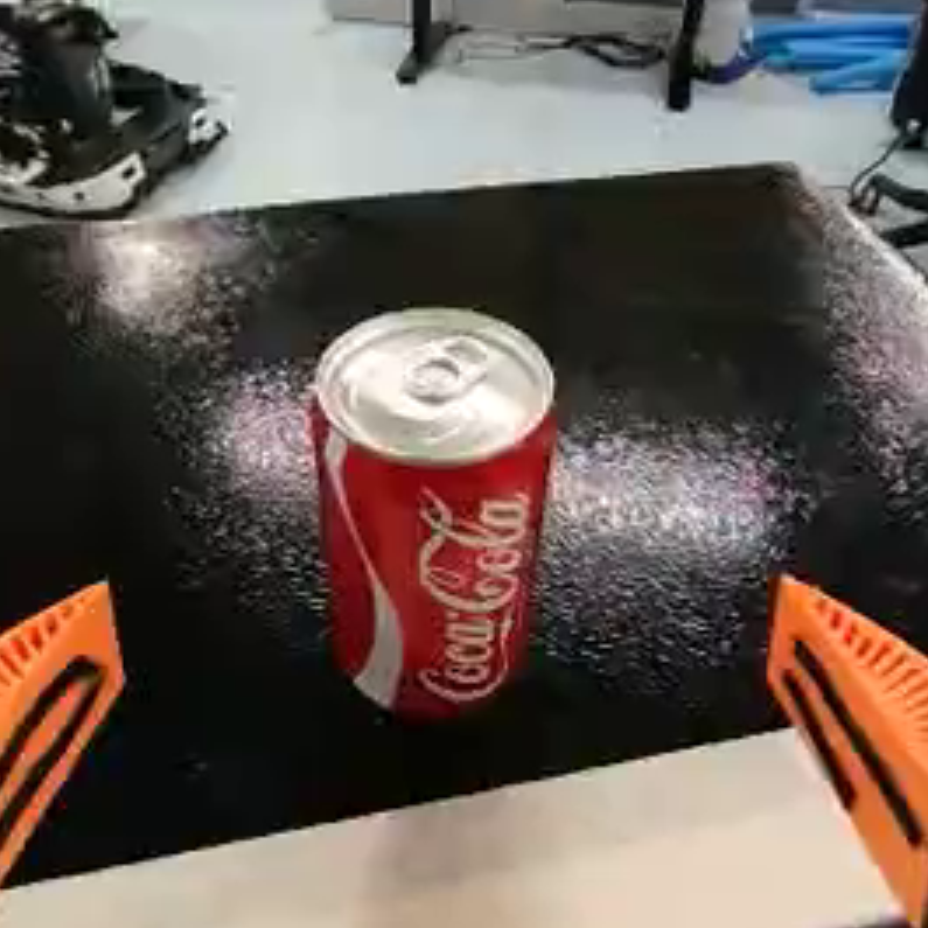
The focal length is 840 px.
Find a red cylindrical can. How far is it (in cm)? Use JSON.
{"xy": [428, 414], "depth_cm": 18.3}
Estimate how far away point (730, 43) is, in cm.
270.1
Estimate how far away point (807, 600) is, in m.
0.165
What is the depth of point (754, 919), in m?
0.200
